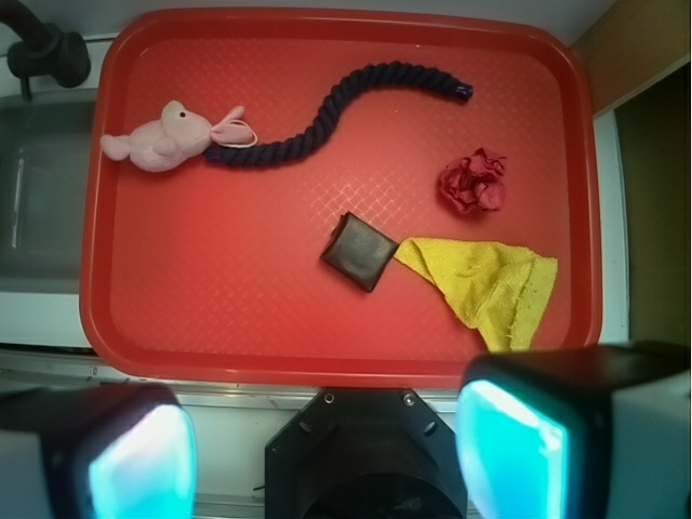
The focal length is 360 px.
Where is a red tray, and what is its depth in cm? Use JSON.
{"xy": [215, 314], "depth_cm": 26.7}
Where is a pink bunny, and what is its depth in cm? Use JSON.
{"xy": [172, 134], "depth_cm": 25.0}
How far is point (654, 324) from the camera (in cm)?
25.8
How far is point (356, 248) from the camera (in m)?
0.25
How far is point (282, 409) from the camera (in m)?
0.26
